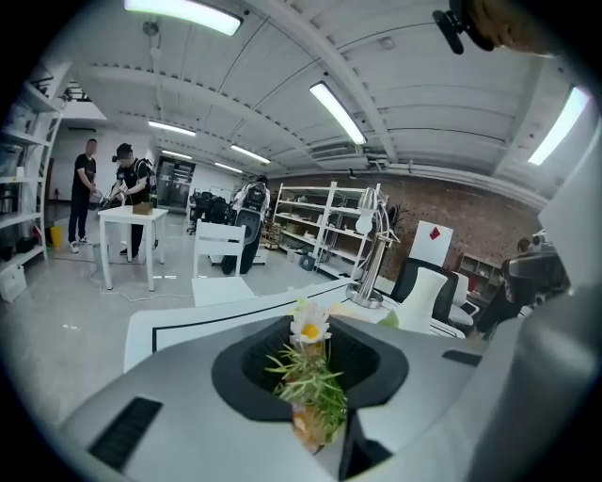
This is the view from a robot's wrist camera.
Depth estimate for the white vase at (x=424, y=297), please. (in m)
Somewhere near 0.21 metres.
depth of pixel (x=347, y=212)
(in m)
Approximately 2.73 metres.
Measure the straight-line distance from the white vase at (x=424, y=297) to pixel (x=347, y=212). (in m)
~2.70 metres
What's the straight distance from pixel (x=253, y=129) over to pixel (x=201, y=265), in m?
Roughly 3.21 metres in a straight line.
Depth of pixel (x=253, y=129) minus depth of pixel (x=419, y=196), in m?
About 0.53 metres further away.
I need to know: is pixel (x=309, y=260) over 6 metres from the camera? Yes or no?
no
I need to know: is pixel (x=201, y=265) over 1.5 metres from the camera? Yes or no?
yes
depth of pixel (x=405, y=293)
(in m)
Approximately 0.94 metres.
